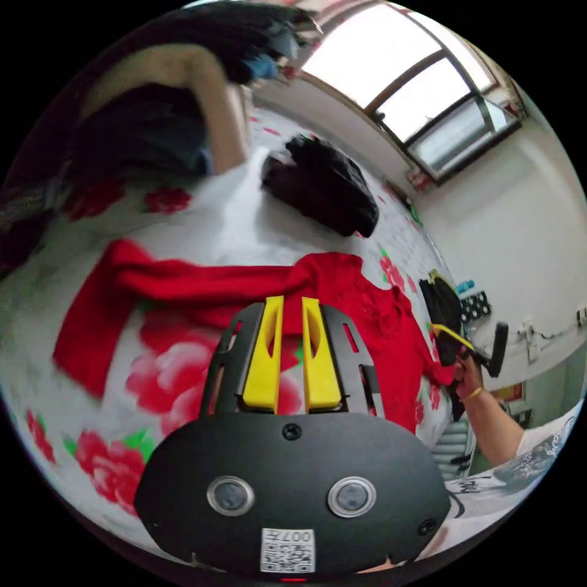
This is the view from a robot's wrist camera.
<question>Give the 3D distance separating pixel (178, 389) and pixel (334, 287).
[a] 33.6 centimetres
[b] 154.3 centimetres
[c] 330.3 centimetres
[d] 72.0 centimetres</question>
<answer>a</answer>
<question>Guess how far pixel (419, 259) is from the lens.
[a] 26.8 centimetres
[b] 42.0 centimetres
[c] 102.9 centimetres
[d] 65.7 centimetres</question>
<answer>c</answer>
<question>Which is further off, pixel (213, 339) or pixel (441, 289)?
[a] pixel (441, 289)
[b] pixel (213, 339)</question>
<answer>a</answer>
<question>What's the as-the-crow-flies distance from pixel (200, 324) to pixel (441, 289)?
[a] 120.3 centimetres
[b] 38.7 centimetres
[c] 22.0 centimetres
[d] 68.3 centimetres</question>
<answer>a</answer>
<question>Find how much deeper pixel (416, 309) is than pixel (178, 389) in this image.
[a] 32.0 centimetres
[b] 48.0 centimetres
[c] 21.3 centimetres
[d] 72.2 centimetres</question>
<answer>b</answer>
